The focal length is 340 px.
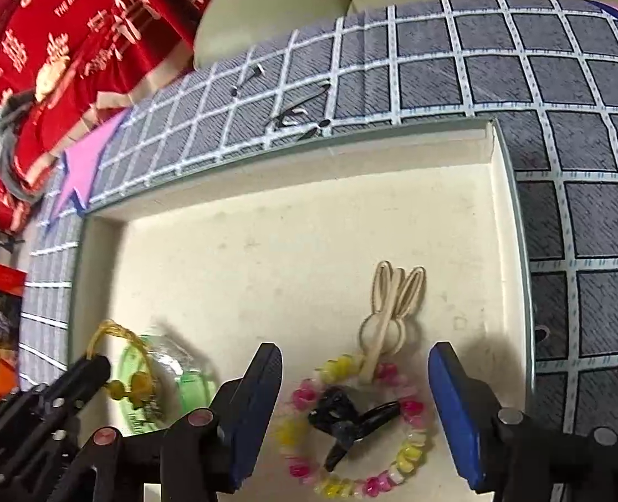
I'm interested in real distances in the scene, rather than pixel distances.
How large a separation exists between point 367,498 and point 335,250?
0.387 feet

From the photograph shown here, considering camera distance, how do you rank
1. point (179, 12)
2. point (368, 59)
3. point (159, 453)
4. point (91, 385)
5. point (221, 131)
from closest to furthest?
point (159, 453) → point (91, 385) → point (368, 59) → point (221, 131) → point (179, 12)

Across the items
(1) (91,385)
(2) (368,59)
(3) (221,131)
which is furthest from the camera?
(3) (221,131)

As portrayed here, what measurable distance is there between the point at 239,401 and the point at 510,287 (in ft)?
0.336

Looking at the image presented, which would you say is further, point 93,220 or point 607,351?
point 93,220

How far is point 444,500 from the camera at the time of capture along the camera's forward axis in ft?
0.355

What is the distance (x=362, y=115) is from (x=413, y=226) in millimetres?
73

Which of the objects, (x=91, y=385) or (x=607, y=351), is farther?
(x=91, y=385)

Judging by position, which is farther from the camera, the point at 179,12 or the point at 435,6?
the point at 179,12

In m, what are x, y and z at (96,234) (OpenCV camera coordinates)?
(-0.175, -0.015, 0.240)

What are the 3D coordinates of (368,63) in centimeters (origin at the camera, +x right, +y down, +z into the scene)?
(3.3, -11.5, 18.4)

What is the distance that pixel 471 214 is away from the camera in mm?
135

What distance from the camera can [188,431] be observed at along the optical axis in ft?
0.231

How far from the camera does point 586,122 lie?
0.120m

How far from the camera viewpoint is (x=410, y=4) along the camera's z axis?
0.609 feet

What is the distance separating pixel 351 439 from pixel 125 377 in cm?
15.5

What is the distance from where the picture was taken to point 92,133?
35.9 cm

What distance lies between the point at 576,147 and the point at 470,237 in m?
0.075

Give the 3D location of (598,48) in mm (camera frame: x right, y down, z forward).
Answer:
(167, -128, 121)

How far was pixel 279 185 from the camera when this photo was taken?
0.180 m

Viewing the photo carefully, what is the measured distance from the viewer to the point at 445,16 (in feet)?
0.559

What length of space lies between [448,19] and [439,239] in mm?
152

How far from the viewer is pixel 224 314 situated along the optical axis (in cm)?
17.9
